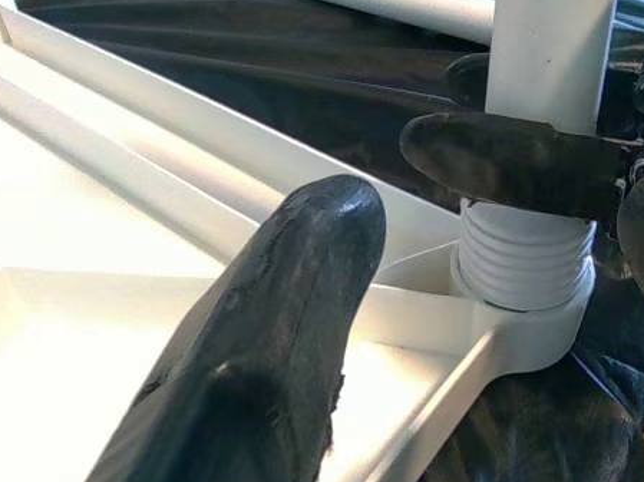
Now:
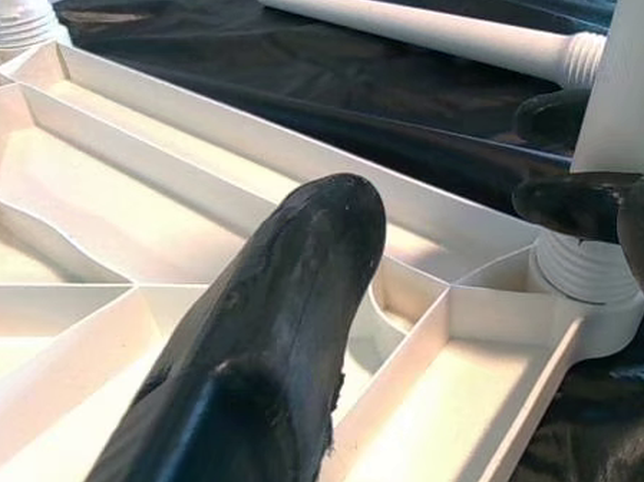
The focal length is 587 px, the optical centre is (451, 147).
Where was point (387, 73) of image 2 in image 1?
[351, 46]
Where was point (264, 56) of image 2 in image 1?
[222, 24]
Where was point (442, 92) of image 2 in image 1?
[406, 66]
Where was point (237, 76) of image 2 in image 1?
[190, 43]
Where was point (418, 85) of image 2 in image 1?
[381, 58]
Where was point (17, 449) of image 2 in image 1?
out of view
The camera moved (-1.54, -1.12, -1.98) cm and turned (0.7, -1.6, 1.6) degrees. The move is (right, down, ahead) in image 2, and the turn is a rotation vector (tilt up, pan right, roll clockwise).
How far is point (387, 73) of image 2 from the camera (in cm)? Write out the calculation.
In image 1: (351, 46)
Lens distortion: small
With the camera's turn undone = (351, 46) rotated by (-0.7, 1.6, -1.6) degrees = (365, 56)
Parallax in x = 365 - 387 = -22 px
Pixels from centre = 365 - 451 = -86 px
Depth = (focal length * move right - pixels from centre * move ahead) / parallax = (587 * (-1.54) - (-86) * (-1.98)) / (-22) = (-903.98 - 170.28) / (-22) = -1074.26 / (-22) = 48.8 cm
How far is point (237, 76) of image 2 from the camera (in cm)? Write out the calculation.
In image 1: (190, 43)
Lens distortion: small
With the camera's turn undone = (190, 43) rotated by (-0.7, 1.6, -1.6) degrees = (207, 59)
Parallax in x = 207 - 237 = -30 px
Pixels from centre = 207 - 451 = -244 px
Depth = (focal length * move right - pixels from centre * move ahead) / parallax = (587 * (-1.54) - (-244) * (-1.98)) / (-30) = (-903.98 - 483.12) / (-30) = -1387.1 / (-30) = 46.2 cm
